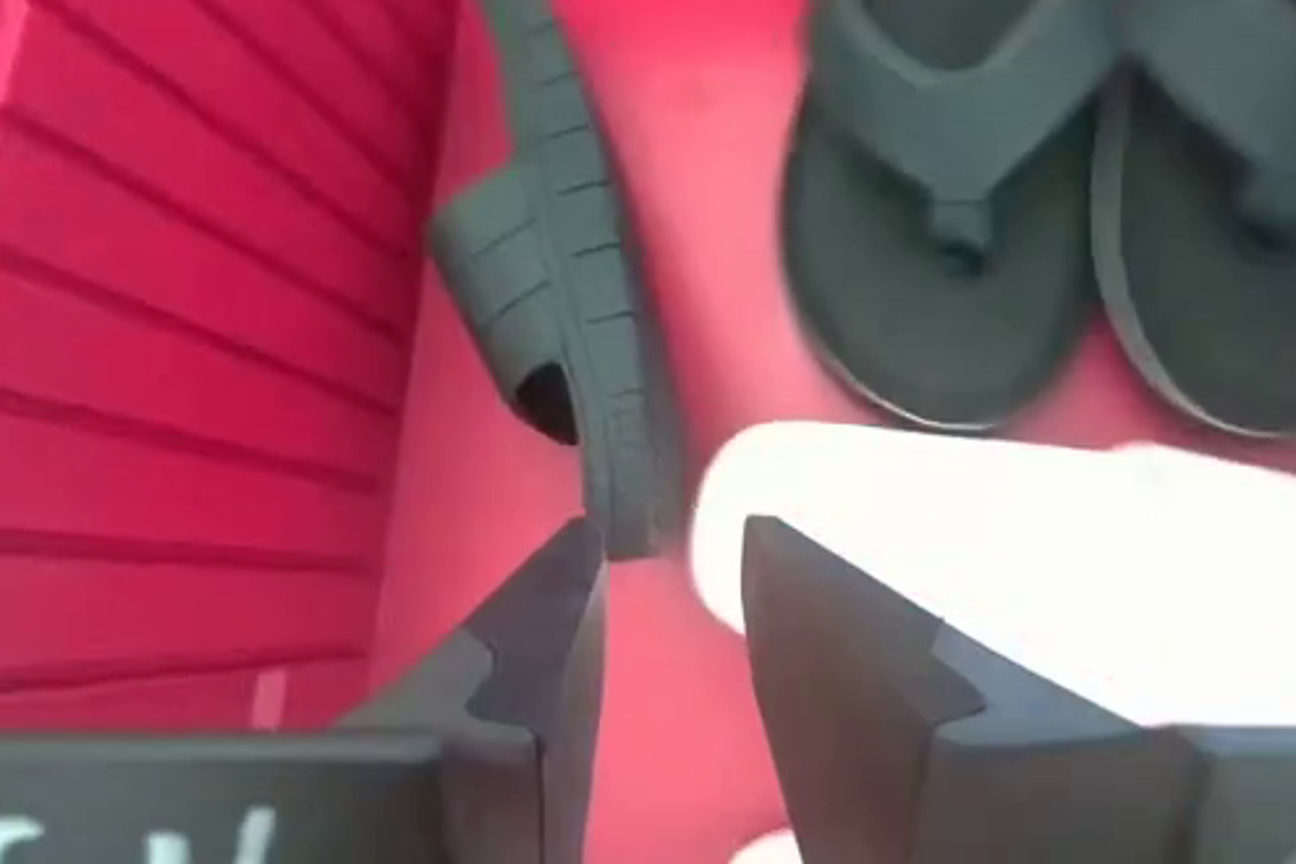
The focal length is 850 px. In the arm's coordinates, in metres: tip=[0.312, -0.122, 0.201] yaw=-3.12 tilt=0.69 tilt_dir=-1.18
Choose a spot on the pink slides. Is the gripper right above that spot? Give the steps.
Pink slides: at (1030, 551)
Where the gripper would land: (802, 608)
Error right in the picture ≈ 0.072 m
Error up in the picture ≈ 0.015 m
Picture right, in the arm's axes = (cos(yaw), sin(yaw)) = (cos(-3.12), sin(-3.12)) = (-1.000, -0.022)
Picture up, in the arm's axes = (-sin(yaw), cos(yaw)) = (0.022, -1.000)
Move = error right × picture right + error up × picture up = 0.072 × (-1.000, -0.022) + 0.015 × (0.022, -1.000) = (-0.072, -0.017) m
Target = tip + move = (0.312, -0.122) + (-0.072, -0.017) = (0.240, -0.139) m
Length of the move = √((-0.072)² + (-0.017)²) = 0.074 m
Lined up (within 0.02 m)? 0.074 ≥ 0.02, so no
